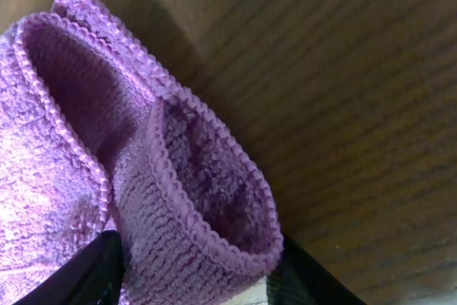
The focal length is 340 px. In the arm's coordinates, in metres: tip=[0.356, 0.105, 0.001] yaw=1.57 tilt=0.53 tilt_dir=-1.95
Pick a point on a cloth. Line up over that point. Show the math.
Cloth: pixel (77, 149)
Going straight down, the gripper lands at: (192, 258)
Error right in the picture ≈ -0.033 m
Error up in the picture ≈ 0.028 m
Picture right, in the arm's axes = (cos(yaw), sin(yaw)) = (cos(1.57), sin(1.57)) = (0.001, 1.000)
Picture up, in the arm's axes = (-sin(yaw), cos(yaw)) = (-1.000, 0.001)
Move = error right × picture right + error up × picture up = -0.033 × (0.001, 1.000) + 0.028 × (-1.000, 0.001) = (-0.028, -0.033) m
Target = tip + move = (0.356, 0.105) + (-0.028, -0.033) = (0.328, 0.072) m
Distance to move = √((-0.028)² + (-0.033)²) = 0.043 m
Lined up before moving (within 0.02 m)? 0.043 ≥ 0.02, so no
